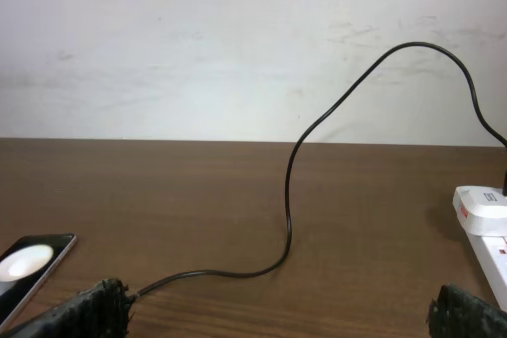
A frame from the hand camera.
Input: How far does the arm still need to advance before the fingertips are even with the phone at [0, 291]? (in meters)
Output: 0.175m
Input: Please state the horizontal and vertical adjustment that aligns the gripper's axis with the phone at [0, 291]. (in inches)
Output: left by 11.3in, down by 6.6in
